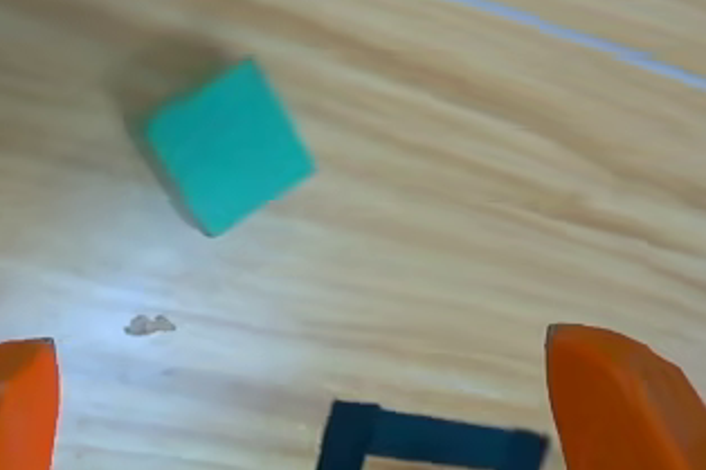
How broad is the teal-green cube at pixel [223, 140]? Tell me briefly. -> Around 4.1 centimetres, I'd say.
